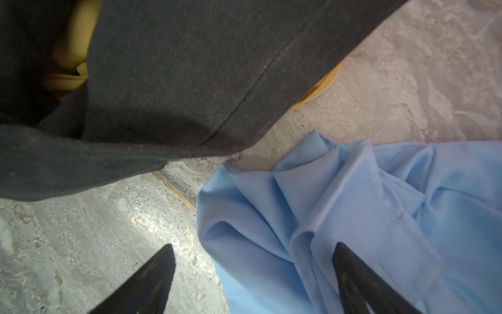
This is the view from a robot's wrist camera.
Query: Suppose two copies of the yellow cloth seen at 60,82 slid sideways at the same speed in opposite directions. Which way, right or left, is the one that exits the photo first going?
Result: left
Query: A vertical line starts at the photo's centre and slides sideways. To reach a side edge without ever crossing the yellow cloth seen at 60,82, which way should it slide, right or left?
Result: right
